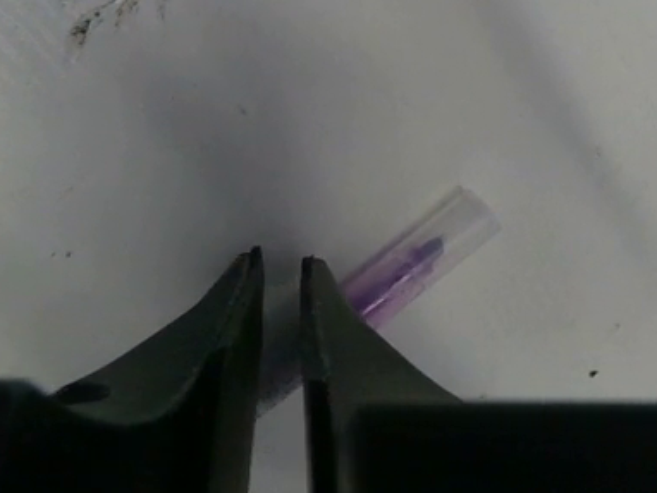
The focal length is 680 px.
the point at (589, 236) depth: 17.6 cm
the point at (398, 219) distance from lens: 15.6 cm
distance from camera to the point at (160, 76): 12.8 cm
